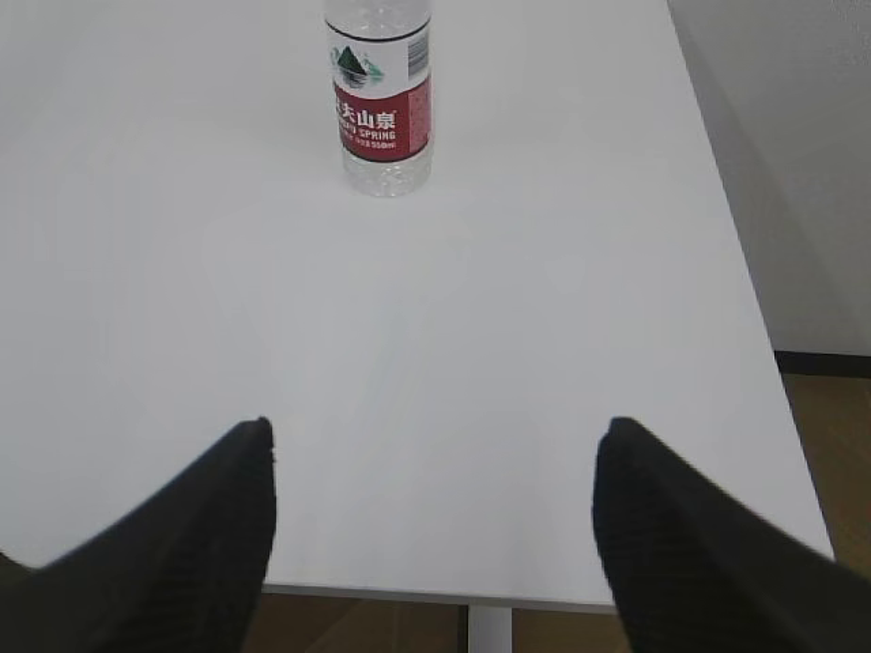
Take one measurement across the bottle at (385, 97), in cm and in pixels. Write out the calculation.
Physical span: about 6.0 cm
Endpoints: (336, 98), (430, 97)
Apparent span = sqrt((430 - 336)^2 + (98 - 97)^2) = 94 px
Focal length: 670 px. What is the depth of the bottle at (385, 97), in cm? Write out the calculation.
Depth = focal length * physical span / apparent span = 670 * 6.0 / 94 = 42.8 cm
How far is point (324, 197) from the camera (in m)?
0.478
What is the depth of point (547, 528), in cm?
33.8
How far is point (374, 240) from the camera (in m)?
0.454
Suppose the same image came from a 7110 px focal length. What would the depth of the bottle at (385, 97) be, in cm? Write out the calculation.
Depth = focal length * physical span / apparent span = 7110 * 6.0 / 94 = 453.8 cm
